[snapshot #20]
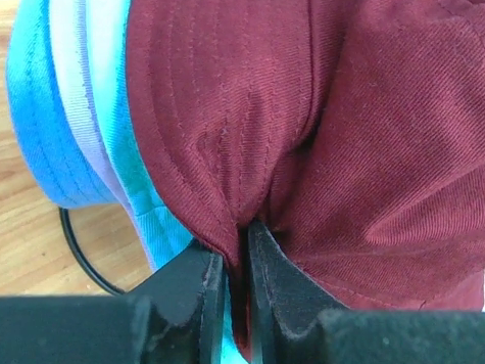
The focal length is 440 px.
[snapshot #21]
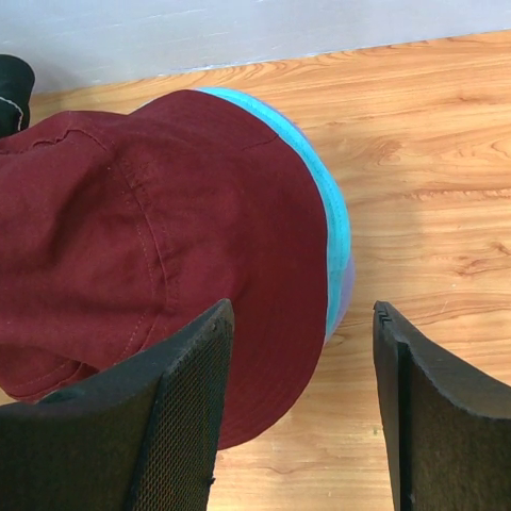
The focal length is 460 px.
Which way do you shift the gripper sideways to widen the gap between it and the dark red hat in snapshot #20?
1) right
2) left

2)

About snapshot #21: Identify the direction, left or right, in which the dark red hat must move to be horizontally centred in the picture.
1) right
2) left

1)

